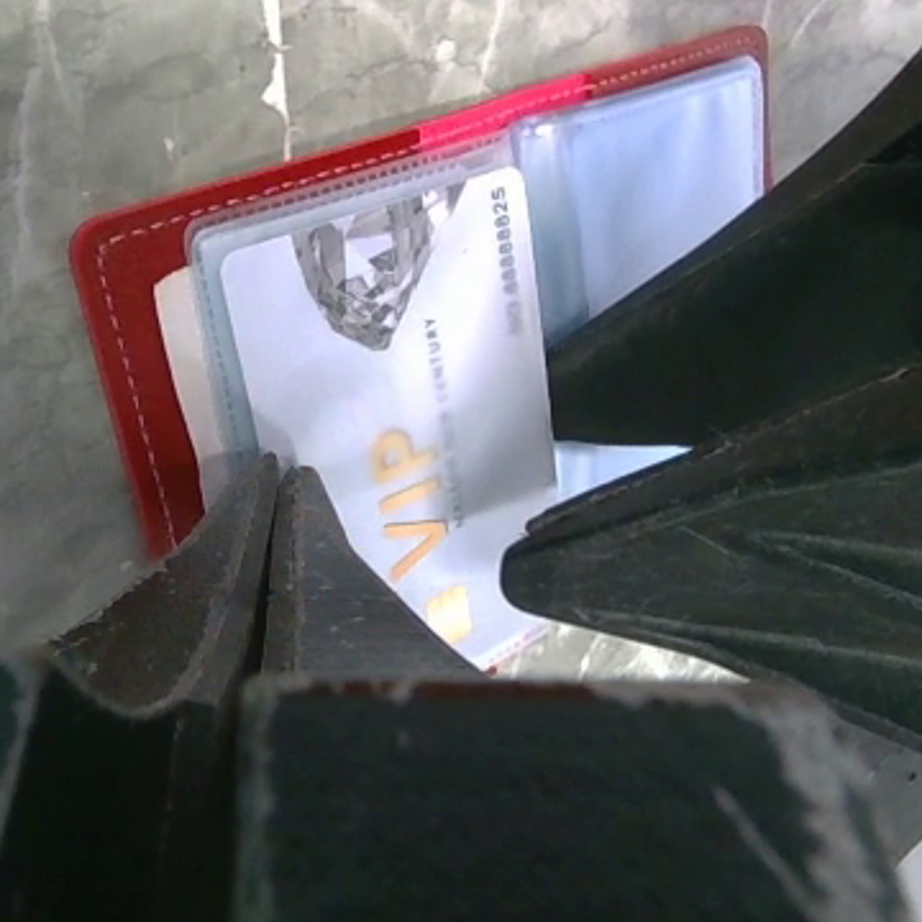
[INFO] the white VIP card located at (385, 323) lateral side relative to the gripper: Right
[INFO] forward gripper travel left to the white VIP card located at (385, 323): 2.3 cm
